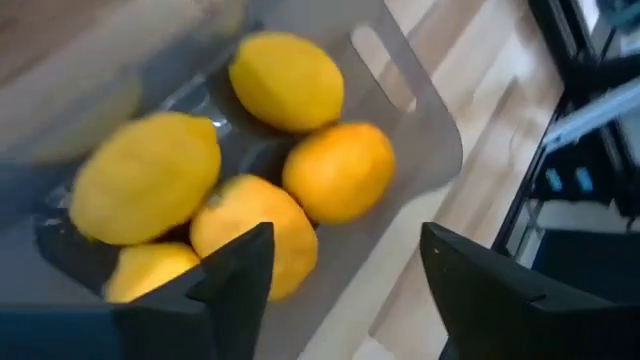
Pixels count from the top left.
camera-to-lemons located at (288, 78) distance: 16.8 centimeters
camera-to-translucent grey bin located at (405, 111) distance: 28.1 centimeters
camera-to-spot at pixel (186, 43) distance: 18.7 centimeters
